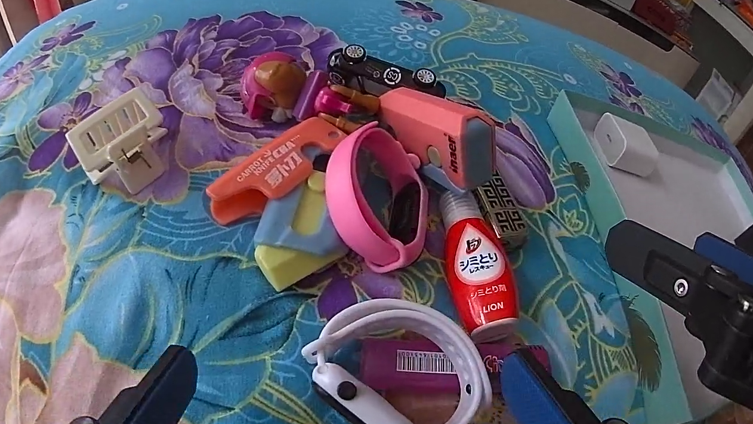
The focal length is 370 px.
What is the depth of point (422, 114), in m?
0.154
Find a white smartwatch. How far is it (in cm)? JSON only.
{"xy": [372, 409], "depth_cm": 9.6}
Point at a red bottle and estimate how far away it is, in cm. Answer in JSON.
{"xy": [482, 273], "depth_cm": 14.1}
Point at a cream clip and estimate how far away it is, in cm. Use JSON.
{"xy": [119, 137], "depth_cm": 15.1}
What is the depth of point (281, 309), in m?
0.142
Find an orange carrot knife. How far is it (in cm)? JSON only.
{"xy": [269, 173], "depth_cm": 15.3}
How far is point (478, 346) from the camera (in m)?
0.135
